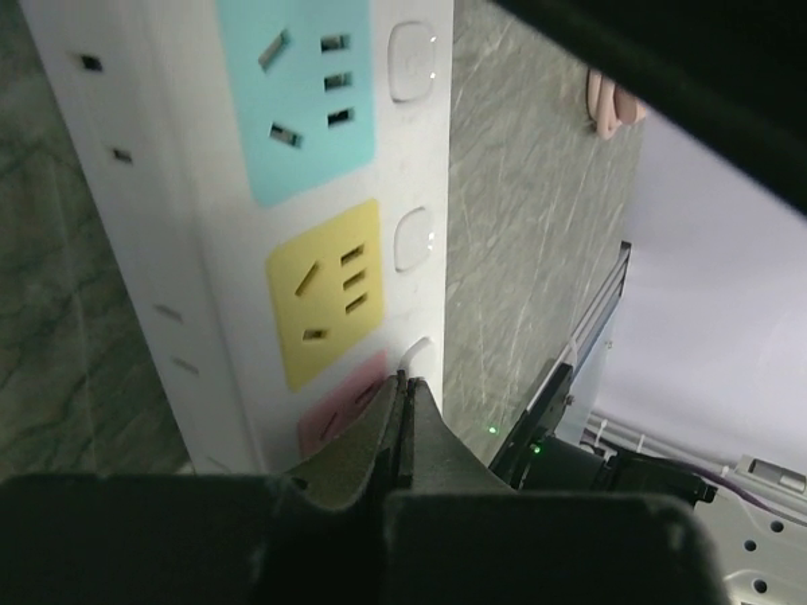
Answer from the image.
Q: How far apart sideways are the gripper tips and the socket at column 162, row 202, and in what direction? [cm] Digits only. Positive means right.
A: -3.6
